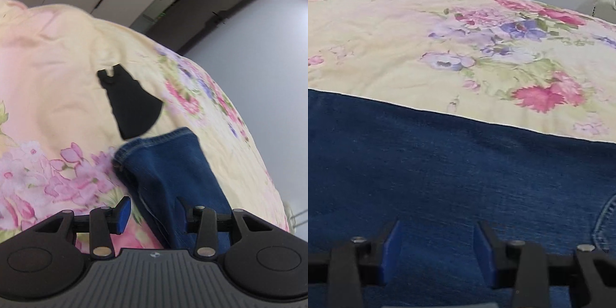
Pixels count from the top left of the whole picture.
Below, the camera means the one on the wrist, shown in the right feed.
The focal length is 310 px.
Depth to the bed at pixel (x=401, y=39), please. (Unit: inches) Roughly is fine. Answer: 20
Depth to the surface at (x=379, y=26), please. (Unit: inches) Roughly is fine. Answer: 22
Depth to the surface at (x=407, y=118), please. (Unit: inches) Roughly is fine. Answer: 12
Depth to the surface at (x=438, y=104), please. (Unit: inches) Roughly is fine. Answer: 14
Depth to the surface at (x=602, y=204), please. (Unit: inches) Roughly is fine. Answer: 9
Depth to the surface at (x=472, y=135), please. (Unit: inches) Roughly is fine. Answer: 11
